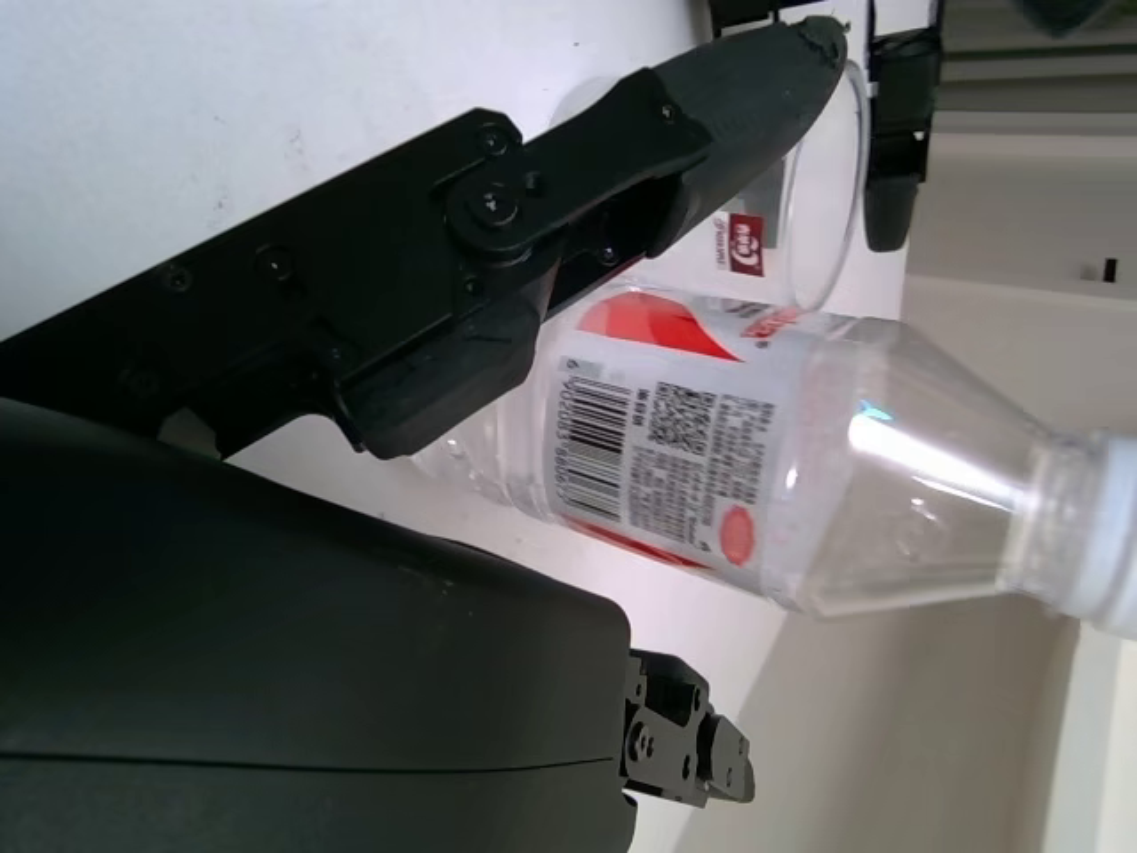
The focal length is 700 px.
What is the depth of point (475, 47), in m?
0.182
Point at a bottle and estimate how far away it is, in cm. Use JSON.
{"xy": [800, 478], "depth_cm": 11.7}
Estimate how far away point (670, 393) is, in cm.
12.6
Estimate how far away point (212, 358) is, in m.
0.066
